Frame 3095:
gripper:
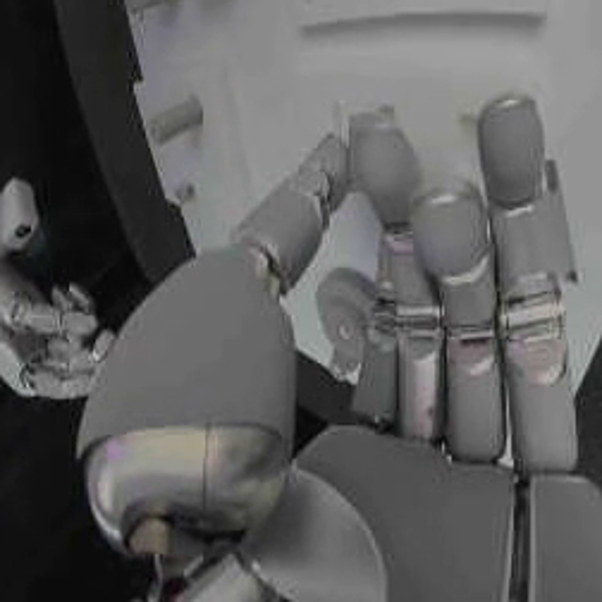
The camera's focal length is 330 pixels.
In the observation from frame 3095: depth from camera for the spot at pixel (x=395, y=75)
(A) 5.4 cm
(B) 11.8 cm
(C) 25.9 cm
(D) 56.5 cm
(B)
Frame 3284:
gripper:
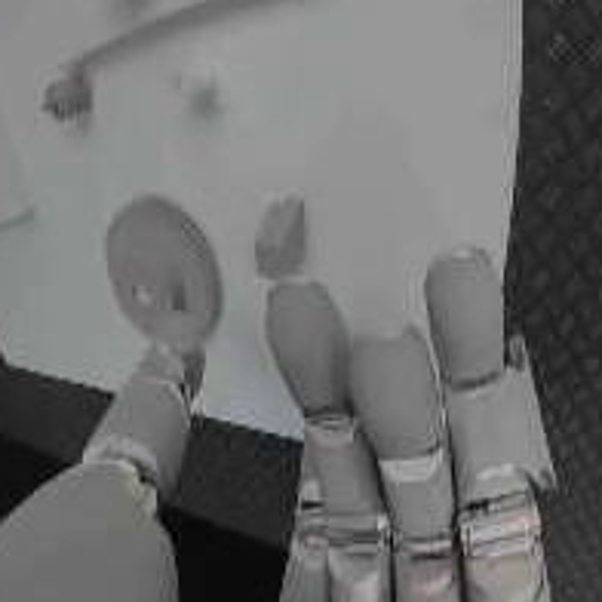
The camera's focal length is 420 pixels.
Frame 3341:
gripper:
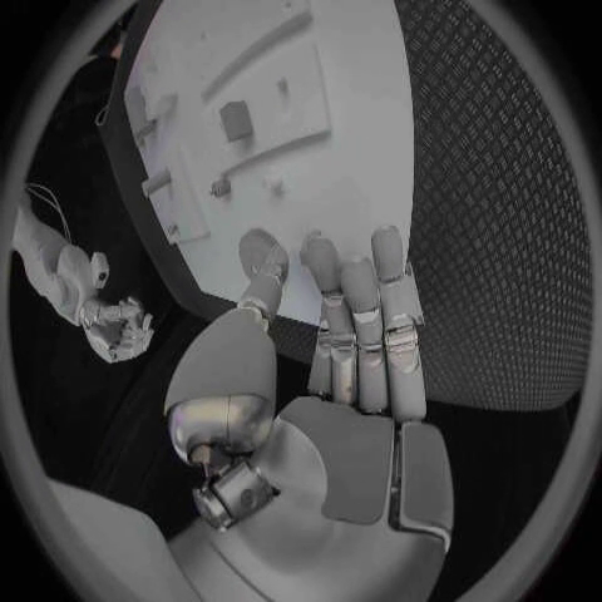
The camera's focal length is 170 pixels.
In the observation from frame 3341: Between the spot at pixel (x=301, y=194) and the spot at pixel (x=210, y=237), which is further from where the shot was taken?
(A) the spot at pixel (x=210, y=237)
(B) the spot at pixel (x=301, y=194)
(A)
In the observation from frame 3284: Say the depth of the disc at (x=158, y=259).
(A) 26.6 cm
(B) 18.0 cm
(B)
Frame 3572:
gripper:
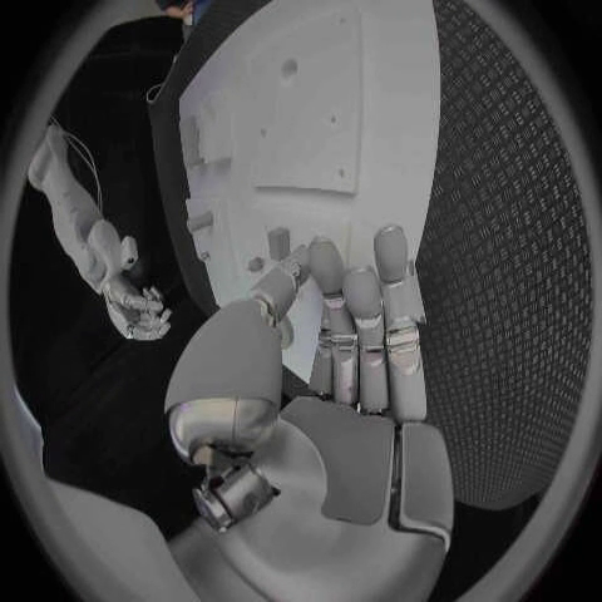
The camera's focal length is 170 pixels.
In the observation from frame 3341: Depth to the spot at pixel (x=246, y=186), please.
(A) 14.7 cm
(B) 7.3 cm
(A)
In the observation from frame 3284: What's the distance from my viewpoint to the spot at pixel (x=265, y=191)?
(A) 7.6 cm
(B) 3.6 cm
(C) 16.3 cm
(C)
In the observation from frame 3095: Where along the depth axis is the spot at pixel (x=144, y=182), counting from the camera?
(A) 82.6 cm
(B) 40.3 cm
(B)
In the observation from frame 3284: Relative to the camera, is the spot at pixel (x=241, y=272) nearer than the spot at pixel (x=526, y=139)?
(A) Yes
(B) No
(B)
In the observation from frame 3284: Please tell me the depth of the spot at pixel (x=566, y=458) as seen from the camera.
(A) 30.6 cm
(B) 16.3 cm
(B)
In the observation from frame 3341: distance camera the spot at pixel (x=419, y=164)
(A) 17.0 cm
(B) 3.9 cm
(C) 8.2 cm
(C)
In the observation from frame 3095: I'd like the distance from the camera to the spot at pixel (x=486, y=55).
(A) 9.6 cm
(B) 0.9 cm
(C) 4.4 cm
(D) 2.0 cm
(A)
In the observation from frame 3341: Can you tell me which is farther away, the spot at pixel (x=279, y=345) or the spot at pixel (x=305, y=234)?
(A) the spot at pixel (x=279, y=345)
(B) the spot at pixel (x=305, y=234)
(A)
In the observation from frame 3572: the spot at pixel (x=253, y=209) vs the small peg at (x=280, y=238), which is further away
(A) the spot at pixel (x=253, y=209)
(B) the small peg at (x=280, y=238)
(A)
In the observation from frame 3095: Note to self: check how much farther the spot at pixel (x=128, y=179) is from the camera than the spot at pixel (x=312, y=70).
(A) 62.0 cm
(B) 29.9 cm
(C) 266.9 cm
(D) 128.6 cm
(B)
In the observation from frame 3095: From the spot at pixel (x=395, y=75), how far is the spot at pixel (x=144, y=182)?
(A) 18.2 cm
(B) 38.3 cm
(B)
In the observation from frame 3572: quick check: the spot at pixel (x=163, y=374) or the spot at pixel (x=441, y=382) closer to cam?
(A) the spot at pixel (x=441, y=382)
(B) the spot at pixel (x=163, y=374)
(A)
